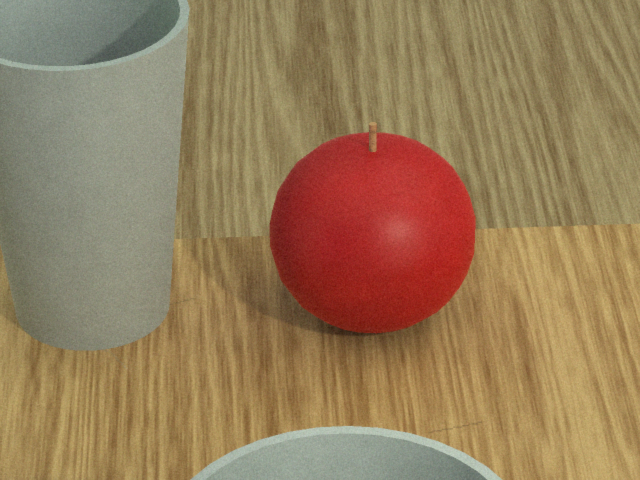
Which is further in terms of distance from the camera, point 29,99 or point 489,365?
point 489,365

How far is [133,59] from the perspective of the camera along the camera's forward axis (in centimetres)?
72.1

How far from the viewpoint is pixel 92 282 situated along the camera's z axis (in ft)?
2.519

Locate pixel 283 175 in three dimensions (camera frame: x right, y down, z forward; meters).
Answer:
(-0.039, -0.068, 2.450)

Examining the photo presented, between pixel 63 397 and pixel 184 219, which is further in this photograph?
pixel 184 219

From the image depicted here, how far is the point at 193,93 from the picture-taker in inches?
102.39

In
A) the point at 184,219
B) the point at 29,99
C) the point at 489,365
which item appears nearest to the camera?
the point at 29,99

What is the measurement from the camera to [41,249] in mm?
762

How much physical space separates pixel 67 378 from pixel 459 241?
138mm

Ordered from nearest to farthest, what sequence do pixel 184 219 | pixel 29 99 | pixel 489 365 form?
pixel 29 99
pixel 489 365
pixel 184 219

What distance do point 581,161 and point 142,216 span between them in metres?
1.742

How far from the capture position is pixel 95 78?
0.718 metres

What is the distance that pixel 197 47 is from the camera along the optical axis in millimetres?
2692

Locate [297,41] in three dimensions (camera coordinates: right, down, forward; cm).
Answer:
(-2.6, -23.1, 270.3)

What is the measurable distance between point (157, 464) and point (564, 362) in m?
0.144

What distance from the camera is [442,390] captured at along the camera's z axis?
2.511 feet

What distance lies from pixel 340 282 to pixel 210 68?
6.256 feet

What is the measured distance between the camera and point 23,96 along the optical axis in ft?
2.373

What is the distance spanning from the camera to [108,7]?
78.2cm

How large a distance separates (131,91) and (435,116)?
1.836 meters

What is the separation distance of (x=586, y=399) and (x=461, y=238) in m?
0.067

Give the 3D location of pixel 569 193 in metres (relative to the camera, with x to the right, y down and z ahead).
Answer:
(0.260, -0.048, 2.414)
